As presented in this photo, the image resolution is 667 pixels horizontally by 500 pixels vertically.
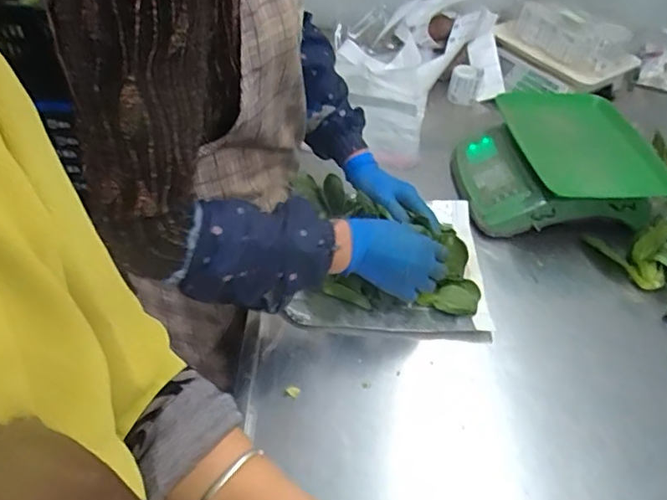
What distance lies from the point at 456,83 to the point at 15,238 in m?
1.074

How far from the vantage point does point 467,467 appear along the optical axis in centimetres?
62.0

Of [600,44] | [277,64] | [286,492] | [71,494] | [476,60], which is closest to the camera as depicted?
[71,494]

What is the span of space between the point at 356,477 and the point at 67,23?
51.8cm

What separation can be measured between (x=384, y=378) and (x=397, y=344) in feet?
0.170

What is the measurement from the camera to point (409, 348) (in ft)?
2.362

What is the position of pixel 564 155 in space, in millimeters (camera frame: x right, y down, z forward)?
(365, -149, 873)

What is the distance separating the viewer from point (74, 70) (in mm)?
459

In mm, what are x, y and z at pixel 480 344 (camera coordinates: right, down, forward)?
(194, 125, 733)

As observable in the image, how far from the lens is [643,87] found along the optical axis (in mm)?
1303

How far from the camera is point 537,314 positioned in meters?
0.780

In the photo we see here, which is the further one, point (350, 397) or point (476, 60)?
point (476, 60)

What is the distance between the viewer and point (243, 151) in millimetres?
676

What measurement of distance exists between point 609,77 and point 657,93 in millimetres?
253

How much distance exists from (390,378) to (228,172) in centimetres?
32.1

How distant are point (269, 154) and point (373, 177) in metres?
0.186

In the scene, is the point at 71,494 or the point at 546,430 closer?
the point at 71,494

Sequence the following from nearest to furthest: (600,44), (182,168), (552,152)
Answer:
1. (182,168)
2. (552,152)
3. (600,44)

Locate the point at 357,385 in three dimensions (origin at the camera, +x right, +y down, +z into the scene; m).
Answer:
(0.030, 0.166, 0.684)

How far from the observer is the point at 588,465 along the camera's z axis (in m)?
0.624

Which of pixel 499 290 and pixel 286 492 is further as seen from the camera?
pixel 499 290

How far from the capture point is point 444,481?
610 millimetres

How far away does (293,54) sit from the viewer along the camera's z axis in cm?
60.3
